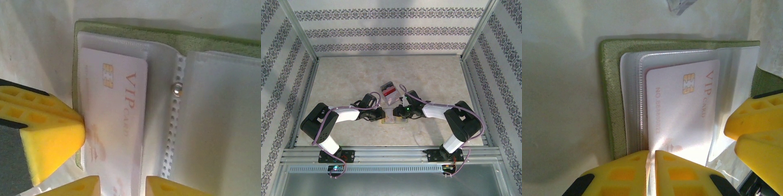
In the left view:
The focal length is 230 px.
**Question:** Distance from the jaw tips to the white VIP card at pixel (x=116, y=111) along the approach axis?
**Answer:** approximately 2.8 cm

